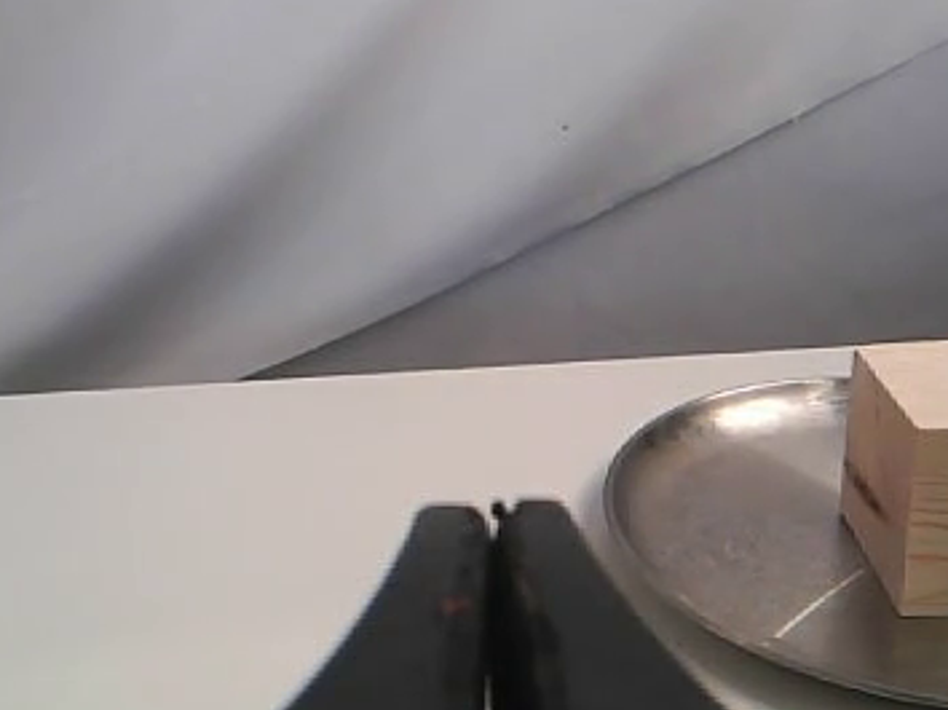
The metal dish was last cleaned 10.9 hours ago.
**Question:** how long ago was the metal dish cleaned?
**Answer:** It was last cleaned 10.9 hours ago.

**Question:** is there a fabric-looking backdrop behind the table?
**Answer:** Yes, there's a greyish sheet with folds behind it.

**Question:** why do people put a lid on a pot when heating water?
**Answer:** The lid traps heat, so the water boils sooner.

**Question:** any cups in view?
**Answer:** No, there aren't any cups in view.

**Question:** Say whether the arm needs to shift left or right to align with the plate at <697, 499>.
**Answer:** right

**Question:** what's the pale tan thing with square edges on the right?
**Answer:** a wooden block

**Question:** Estimate how much forward motion is left before the fingertips come level with the plate at <697, 499>. Measure in meters. Digits only.
**Answer:** 0.31

